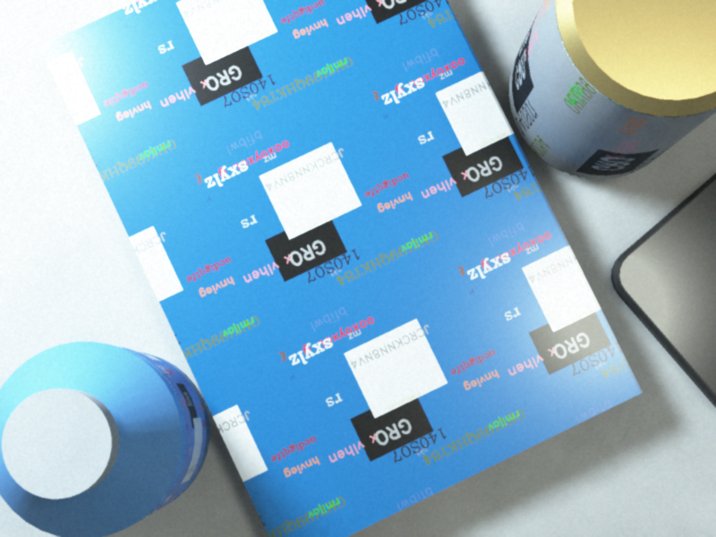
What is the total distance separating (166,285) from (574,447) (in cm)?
16.0

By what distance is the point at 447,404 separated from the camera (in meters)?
0.488

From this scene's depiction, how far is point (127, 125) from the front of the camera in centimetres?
49.6

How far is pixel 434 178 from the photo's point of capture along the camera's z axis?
1.625ft

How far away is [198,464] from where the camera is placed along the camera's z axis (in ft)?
1.583

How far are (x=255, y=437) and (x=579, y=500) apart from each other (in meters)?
0.121

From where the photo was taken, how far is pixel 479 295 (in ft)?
1.613

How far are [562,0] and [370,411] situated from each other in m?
0.165

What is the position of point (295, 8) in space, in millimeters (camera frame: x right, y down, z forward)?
(-23, -94, 501)

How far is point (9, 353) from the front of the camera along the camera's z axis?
1.664ft

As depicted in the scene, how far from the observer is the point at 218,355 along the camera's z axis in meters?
0.488

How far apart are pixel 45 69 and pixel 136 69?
42 mm

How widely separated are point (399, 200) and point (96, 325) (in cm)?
12.1

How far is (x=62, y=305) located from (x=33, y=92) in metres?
0.081

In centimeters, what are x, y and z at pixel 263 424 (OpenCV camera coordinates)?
(-3.3, 5.5, 48.6)

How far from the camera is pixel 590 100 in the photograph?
412 millimetres

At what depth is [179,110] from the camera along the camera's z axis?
49.7 centimetres

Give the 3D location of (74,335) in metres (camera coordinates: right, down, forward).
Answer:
(-0.104, 0.025, 0.508)
